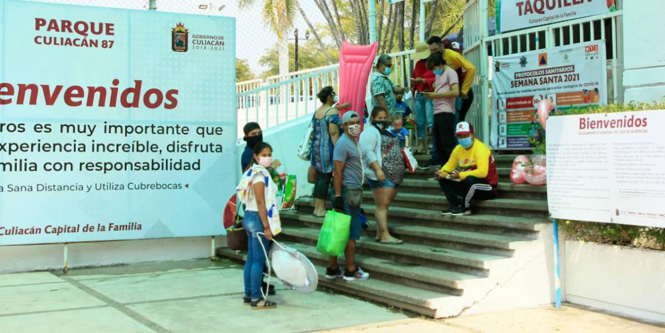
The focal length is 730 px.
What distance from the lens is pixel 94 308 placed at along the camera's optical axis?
6.90 m

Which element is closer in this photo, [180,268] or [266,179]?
[266,179]

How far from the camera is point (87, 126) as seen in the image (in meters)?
9.13

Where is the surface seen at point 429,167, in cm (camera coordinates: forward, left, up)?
(985, -131, -1)

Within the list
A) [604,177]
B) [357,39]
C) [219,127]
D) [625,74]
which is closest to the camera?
[604,177]

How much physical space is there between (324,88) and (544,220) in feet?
11.3

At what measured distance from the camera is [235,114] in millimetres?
9992

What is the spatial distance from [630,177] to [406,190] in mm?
3679

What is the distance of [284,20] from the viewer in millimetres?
29938

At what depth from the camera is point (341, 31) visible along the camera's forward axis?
2761cm

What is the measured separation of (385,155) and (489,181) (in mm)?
1178

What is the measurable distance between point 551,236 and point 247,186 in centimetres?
299

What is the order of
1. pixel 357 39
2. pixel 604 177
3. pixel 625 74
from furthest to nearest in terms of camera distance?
pixel 357 39
pixel 625 74
pixel 604 177

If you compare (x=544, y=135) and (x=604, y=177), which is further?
(x=544, y=135)

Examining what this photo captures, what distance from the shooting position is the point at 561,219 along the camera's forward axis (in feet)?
22.8

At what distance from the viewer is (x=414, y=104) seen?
36.3 feet

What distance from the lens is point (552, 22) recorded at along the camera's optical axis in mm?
9750

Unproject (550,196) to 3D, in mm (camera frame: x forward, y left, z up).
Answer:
(6984, -2091, -290)

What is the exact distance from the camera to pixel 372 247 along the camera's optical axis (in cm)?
805

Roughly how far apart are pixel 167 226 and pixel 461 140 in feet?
13.4

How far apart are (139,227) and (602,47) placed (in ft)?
20.3

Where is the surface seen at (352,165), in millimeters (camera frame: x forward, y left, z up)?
(7453, -207, 14)
